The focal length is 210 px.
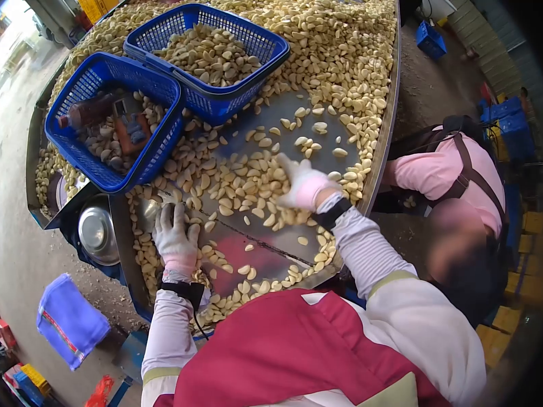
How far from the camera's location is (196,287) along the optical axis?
0.44 m

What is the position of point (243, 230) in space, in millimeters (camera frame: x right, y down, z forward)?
(-64, 62, 475)

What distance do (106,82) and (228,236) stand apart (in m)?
0.54

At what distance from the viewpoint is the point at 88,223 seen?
369 mm

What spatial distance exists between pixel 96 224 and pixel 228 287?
37.3 cm

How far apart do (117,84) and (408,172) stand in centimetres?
80.8

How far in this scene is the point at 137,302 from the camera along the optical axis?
386 millimetres

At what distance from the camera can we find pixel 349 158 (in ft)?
1.75

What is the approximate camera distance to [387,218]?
1.47m

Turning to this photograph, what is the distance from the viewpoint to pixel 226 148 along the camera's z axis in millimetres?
477

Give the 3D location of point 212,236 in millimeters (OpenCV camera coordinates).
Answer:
(-137, 77, 466)

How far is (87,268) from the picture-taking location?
105.7cm

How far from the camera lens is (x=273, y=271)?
514 mm

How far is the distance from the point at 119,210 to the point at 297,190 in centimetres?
40.7

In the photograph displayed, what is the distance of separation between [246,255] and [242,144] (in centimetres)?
26.7

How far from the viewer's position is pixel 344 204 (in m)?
0.35

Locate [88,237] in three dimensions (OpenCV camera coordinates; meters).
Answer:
(-0.466, 0.090, 0.372)

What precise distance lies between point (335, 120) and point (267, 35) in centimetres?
28.7
